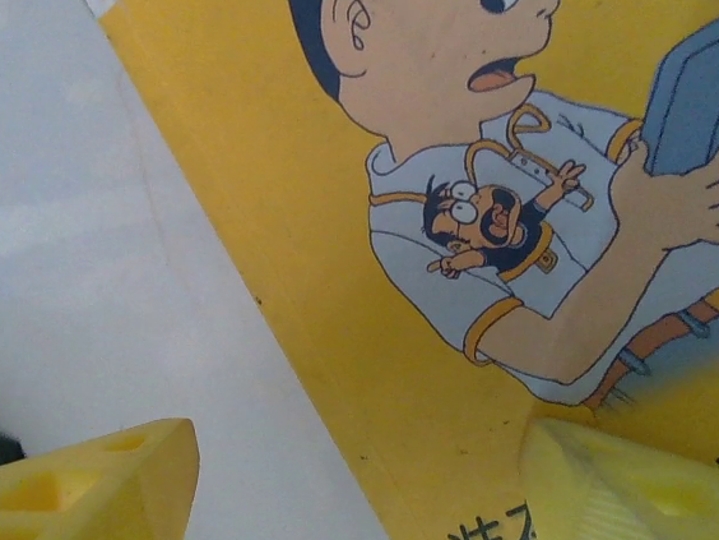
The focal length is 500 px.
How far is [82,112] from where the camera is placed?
13.6 centimetres

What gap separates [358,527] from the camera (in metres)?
0.131

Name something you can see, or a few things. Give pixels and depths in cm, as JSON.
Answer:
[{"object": "yellow book", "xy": [321, 291], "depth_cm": 9.9}]

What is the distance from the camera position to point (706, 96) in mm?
70

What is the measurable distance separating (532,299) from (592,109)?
0.105ft

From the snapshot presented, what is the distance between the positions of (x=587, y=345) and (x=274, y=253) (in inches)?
2.37

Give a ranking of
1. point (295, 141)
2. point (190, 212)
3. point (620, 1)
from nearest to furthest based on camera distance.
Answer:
1. point (620, 1)
2. point (295, 141)
3. point (190, 212)

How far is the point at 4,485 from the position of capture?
2.63 inches

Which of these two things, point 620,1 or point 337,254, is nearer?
point 620,1

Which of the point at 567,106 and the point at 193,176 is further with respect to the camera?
the point at 193,176

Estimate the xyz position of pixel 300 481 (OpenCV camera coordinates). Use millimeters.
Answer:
(-16, 58, 137)

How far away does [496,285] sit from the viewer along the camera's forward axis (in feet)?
0.288

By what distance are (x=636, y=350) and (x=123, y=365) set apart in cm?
14.3

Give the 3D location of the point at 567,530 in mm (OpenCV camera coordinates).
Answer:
(32, 40, 78)

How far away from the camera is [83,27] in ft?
0.421

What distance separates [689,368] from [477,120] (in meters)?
0.054

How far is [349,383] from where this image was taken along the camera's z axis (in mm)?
103

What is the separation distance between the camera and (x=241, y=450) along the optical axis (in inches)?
5.65
